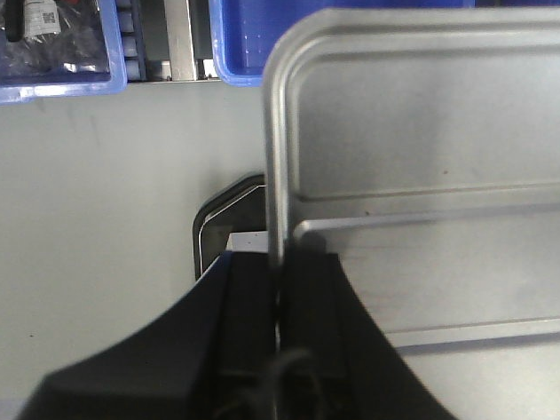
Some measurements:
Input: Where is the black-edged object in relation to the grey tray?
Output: The black-edged object is partly under the left edge of the grey tray.
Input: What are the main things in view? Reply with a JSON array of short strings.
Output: ["grey tray with a raised rim", "blue bins", "black-edged object partly under the tray", "pale grey surface", "dark gripper"]
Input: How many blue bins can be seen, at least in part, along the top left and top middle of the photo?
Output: Two blue bins
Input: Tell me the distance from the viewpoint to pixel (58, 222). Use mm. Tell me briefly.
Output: Roughly 964 mm from the viewpoint.
